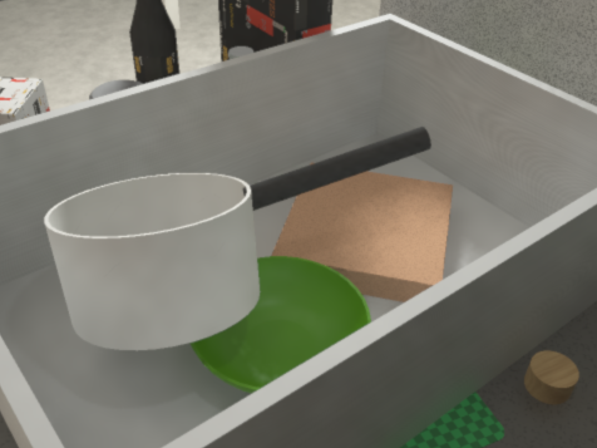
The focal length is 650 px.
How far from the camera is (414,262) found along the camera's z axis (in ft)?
2.226

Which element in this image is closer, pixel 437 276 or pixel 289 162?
pixel 437 276

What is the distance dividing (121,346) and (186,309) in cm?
6.1

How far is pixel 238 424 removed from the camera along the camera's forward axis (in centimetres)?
36.3

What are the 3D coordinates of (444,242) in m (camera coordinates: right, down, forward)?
(0.158, 0.021, 0.706)

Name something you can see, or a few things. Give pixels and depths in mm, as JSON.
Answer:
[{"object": "box", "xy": [374, 232], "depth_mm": 716}, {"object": "pot", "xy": [186, 261], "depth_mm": 490}]

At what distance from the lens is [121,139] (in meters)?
0.682

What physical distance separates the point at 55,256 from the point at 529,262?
1.226 feet

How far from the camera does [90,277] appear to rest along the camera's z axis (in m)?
0.493

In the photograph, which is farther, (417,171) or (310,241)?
(417,171)

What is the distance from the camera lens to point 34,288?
67.9 cm

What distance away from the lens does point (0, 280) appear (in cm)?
67.7

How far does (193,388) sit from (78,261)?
0.167 m

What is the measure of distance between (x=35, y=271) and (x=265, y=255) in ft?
0.805

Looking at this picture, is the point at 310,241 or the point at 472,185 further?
the point at 472,185

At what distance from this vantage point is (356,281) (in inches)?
26.56

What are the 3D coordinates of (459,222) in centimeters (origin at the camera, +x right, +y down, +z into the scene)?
(19.4, -0.1, 78.5)

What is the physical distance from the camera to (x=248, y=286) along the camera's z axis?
547mm
